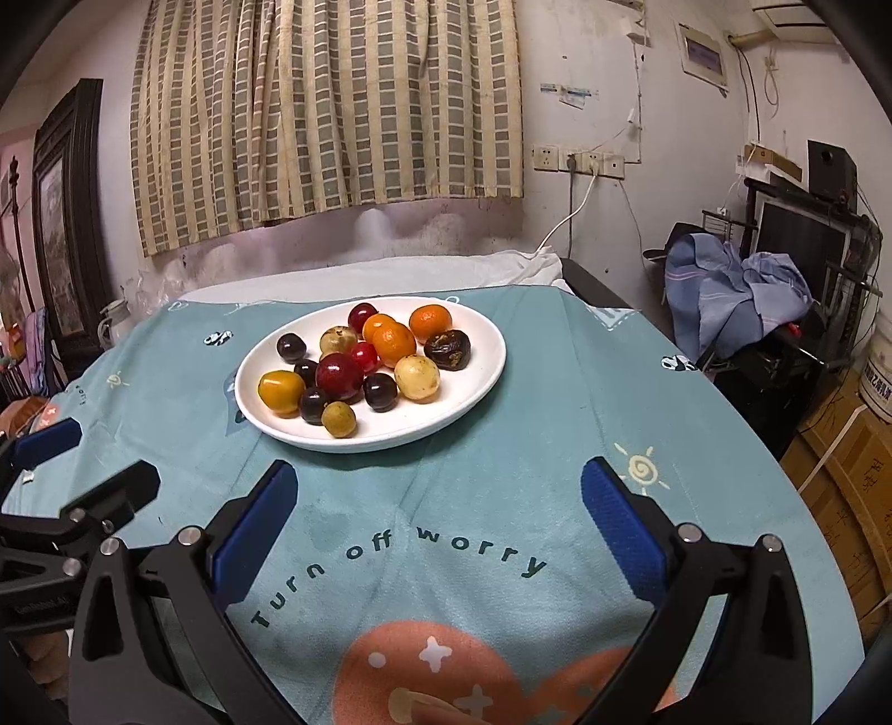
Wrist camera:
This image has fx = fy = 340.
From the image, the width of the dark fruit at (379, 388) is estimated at 3 cm.
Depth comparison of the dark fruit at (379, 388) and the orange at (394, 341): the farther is the orange.
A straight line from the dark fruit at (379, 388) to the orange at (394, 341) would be 6 cm long.
